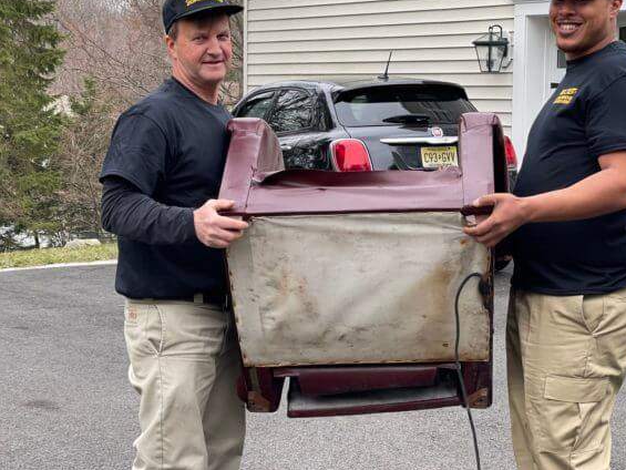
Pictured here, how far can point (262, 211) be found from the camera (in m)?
2.98

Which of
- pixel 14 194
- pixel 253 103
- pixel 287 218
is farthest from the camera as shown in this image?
pixel 14 194

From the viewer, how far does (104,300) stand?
9.39m

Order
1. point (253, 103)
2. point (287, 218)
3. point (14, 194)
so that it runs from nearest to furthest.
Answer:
point (287, 218), point (253, 103), point (14, 194)

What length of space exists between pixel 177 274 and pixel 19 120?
25052mm

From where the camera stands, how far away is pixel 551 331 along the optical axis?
324cm

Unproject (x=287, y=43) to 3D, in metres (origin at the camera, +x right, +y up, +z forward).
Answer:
(-0.33, 2.54, 15.29)

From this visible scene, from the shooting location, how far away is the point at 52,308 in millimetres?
9082

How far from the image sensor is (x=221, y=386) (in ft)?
11.6

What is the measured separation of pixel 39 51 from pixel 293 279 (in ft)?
85.9

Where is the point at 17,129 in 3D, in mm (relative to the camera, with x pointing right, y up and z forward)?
(-7098, 2533, 27866)

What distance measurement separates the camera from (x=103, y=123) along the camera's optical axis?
2990 centimetres

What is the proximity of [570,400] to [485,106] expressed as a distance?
9.67 metres

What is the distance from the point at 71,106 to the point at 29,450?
26.9m

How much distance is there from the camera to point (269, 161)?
3355mm

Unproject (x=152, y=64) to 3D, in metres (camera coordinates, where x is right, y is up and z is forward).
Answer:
(-4.06, 4.30, 29.25)

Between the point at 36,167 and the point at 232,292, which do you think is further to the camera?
the point at 36,167

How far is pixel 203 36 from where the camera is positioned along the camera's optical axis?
134 inches

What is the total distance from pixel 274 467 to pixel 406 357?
2072 mm

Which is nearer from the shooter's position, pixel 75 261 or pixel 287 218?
pixel 287 218

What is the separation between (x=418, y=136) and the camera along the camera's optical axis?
8.90m

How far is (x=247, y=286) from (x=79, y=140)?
27.8m
